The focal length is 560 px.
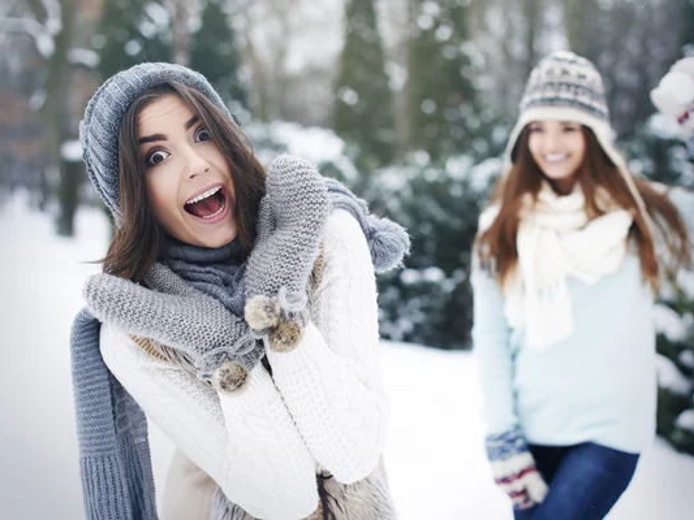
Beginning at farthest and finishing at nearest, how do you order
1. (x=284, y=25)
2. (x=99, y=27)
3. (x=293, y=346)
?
(x=284, y=25) > (x=99, y=27) > (x=293, y=346)

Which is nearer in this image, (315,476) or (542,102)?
(315,476)

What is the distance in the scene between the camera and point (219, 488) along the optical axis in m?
1.37

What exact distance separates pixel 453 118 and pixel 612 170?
6.19m

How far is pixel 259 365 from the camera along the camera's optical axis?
1189mm

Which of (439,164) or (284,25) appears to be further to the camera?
(284,25)

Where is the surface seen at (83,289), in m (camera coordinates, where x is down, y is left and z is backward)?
(0.06, 0.54, -1.16)

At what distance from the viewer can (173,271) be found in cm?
135

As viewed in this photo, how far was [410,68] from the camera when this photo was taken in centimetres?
790

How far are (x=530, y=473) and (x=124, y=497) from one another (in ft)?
3.77

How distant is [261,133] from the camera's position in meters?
7.87

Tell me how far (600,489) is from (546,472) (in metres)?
0.21

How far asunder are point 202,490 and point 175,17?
8089 millimetres

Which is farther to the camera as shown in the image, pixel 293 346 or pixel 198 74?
pixel 198 74

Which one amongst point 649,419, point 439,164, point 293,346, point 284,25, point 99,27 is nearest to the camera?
point 293,346

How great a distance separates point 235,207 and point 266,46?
1457cm

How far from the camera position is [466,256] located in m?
4.93

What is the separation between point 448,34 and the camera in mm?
7841

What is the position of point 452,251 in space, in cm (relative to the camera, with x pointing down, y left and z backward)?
(-8, -95, -501)

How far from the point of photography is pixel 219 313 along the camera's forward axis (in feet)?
3.85

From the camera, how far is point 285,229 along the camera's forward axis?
46.8 inches

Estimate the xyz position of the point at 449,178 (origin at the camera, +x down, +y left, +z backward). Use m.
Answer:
(-0.75, -0.94, -5.09)

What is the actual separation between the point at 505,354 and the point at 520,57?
1037 centimetres
